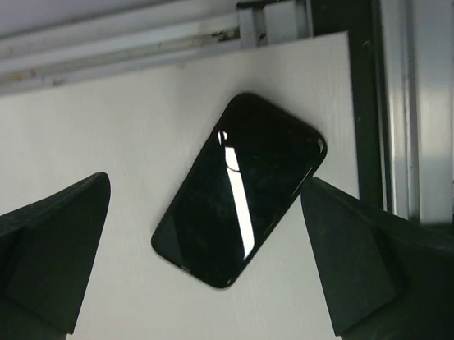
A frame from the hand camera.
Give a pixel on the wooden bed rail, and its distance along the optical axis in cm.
not visible
Where in the image do you see a metal rail, and how far from the camera (in cm)?
(156,35), 24.1 cm
